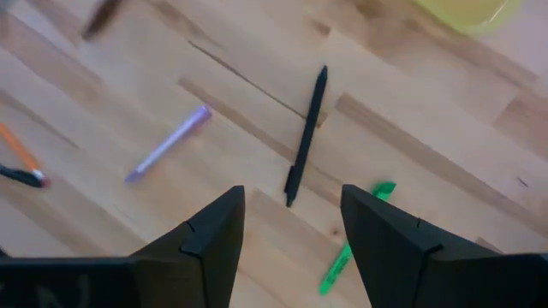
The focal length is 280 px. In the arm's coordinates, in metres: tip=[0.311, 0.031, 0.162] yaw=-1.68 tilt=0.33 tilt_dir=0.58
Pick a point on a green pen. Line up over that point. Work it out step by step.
Green pen: pixel (337, 268)
Where the gripper would land: (321, 152)
Error right in the image ≈ 0.019 m
Error up in the image ≈ -0.119 m
Image right, in the arm's axes = (cos(yaw), sin(yaw)) = (cos(-1.68), sin(-1.68)) = (-0.109, -0.994)
Image up, in the arm's axes = (-sin(yaw), cos(yaw)) = (0.994, -0.109)
Move = error right × image right + error up × image up = 0.019 × (-0.109, -0.994) + (-0.119) × (0.994, -0.109) = (-0.120, -0.006) m
Target = tip + move = (0.311, 0.031) + (-0.120, -0.006) = (0.191, 0.025) m
Distance to move = √((-0.120)² + (-0.006)²) = 0.120 m
Lined up to begin with (within 0.02 m)? 0.120 ≥ 0.02, so no
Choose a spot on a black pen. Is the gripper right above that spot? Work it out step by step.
Black pen: pixel (306, 135)
Where the gripper would land: (321, 152)
Error right in the image ≈ -0.015 m
Error up in the image ≈ 0.017 m
Image right, in the arm's axes = (cos(yaw), sin(yaw)) = (cos(-1.68), sin(-1.68)) = (-0.109, -0.994)
Image up, in the arm's axes = (-sin(yaw), cos(yaw)) = (0.994, -0.109)
Move = error right × image right + error up × image up = -0.015 × (-0.109, -0.994) + 0.017 × (0.994, -0.109) = (0.019, 0.013) m
Target = tip + move = (0.311, 0.031) + (0.019, 0.013) = (0.330, 0.044) m
Distance to move = √(0.019² + 0.013²) = 0.023 m
Lined up (within 0.02 m)? 0.023 ≥ 0.02, so no
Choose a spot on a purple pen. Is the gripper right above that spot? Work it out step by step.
Purple pen: pixel (168, 143)
Where the gripper would land: (321, 152)
Error right in the image ≈ -0.165 m
Error up in the image ≈ 0.008 m
Image right, in the arm's axes = (cos(yaw), sin(yaw)) = (cos(-1.68), sin(-1.68)) = (-0.109, -0.994)
Image up, in the arm's axes = (-sin(yaw), cos(yaw)) = (0.994, -0.109)
Move = error right × image right + error up × image up = -0.165 × (-0.109, -0.994) + 0.008 × (0.994, -0.109) = (0.026, 0.163) m
Target = tip + move = (0.311, 0.031) + (0.026, 0.163) = (0.337, 0.194) m
Distance to move = √(0.026² + 0.163²) = 0.165 m
Lined up (within 0.02 m)? 0.165 ≥ 0.02, so no
